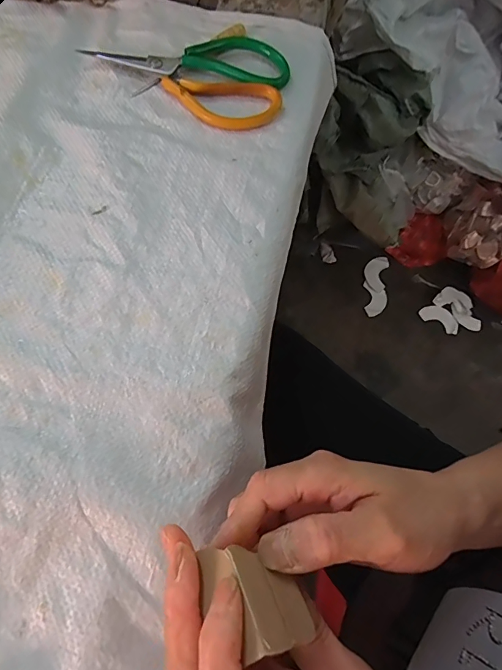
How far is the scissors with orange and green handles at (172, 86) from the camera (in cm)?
38.8
